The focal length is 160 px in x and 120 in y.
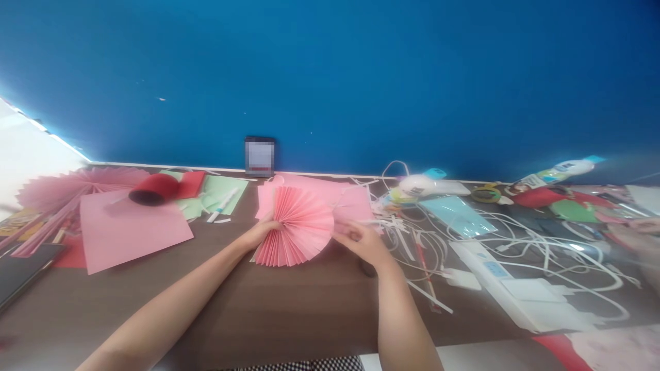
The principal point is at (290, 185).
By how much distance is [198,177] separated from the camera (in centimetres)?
45.4

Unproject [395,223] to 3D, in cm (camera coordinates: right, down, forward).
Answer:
(27.8, 13.5, 43.5)

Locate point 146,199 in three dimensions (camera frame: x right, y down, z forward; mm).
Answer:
(-316, 42, 361)

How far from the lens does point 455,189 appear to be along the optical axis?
1.826ft

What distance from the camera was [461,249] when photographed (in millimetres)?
386

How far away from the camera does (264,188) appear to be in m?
0.48

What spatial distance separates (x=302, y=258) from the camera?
0.994ft

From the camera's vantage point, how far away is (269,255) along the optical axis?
1.026 ft

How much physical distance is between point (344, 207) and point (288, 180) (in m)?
0.20

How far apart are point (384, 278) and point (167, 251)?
0.40 meters

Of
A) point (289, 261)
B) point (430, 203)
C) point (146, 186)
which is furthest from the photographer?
point (430, 203)

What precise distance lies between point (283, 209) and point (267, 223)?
52 millimetres

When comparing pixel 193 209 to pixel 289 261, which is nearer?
pixel 289 261

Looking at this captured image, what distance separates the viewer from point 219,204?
41.2cm

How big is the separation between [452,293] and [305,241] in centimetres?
32.3

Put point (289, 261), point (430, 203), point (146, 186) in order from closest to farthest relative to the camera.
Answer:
point (289, 261), point (146, 186), point (430, 203)

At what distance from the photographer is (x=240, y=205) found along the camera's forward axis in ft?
1.40

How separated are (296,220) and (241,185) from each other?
8.84 inches

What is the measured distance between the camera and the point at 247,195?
451mm

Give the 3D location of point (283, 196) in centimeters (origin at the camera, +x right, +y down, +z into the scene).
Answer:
(-1.6, 3.4, 36.0)

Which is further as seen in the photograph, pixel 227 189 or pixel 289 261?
pixel 227 189

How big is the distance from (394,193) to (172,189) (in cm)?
53.1
